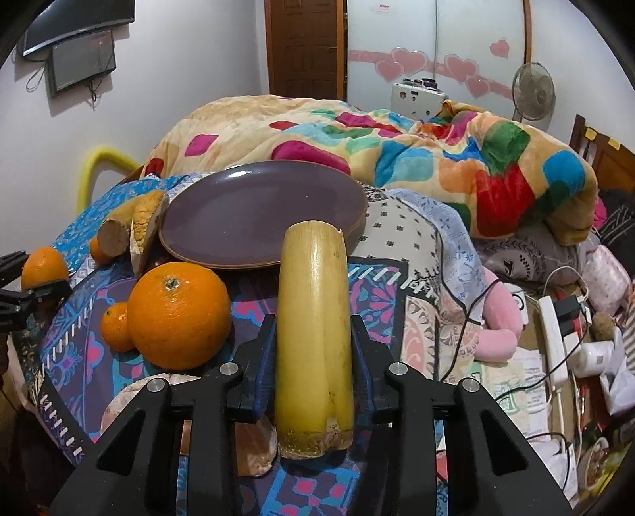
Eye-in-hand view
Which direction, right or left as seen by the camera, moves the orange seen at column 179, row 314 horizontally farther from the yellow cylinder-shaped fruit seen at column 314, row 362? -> left
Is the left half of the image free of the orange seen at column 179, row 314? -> no
